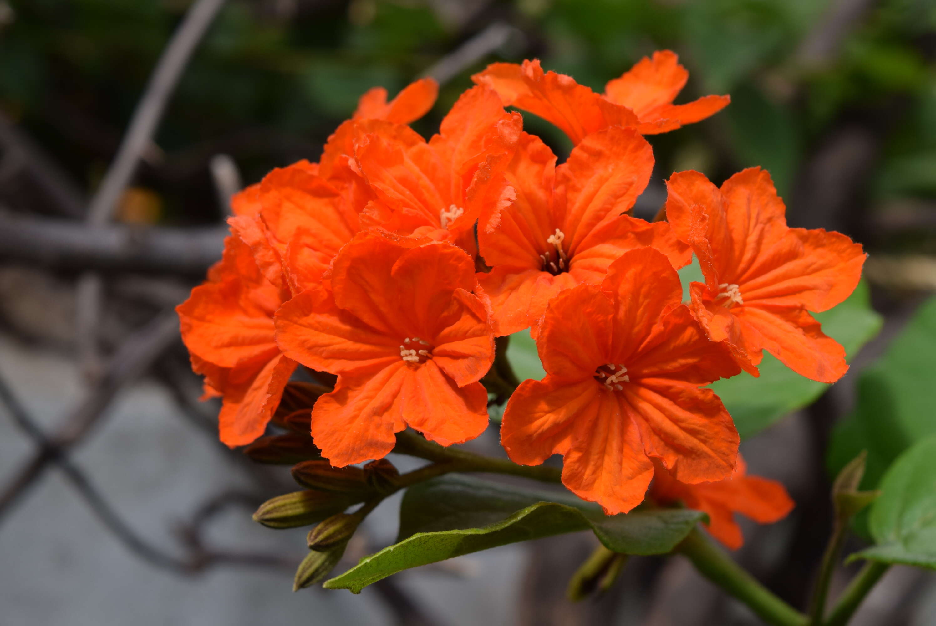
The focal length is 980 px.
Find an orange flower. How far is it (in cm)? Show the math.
Location: (624, 388)
Endpoints: (607, 512), (645, 247)
Size in the image = √((645 − 607)² + (512 − 247)²) = 268 px
Actual size ≈ 3.9 cm
Depth = focal length × actual size ÷ size in the image = 980 × 3.9 ÷ 268 = 14.3 cm
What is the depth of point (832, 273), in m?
0.16
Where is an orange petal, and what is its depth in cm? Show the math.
Location: (554, 99)
Endpoints: (479, 73), (633, 125)
Size in the image = √((633 − 479)² + (125 − 73)²) = 163 px
Actual size ≈ 2.7 cm
Depth = focal length × actual size ÷ size in the image = 980 × 2.7 ÷ 163 = 16.2 cm
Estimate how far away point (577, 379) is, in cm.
14.6
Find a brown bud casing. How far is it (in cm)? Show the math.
Location: (302, 508)
Endpoints: (254, 516), (364, 497)
Size in the image = √((364 − 254)² + (516 − 497)²) = 112 px
Actual size ≈ 1.8 cm
Depth = focal length × actual size ÷ size in the image = 980 × 1.8 ÷ 112 = 15.8 cm
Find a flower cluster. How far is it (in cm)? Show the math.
Location: (520, 262)
Endpoints: (215, 267), (847, 295)
Size in the image = √((847 − 215)² + (295 − 267)²) = 633 px
Actual size ≈ 9.7 cm
Depth = focal length × actual size ÷ size in the image = 980 × 9.7 ÷ 633 = 15.0 cm
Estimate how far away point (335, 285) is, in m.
0.15
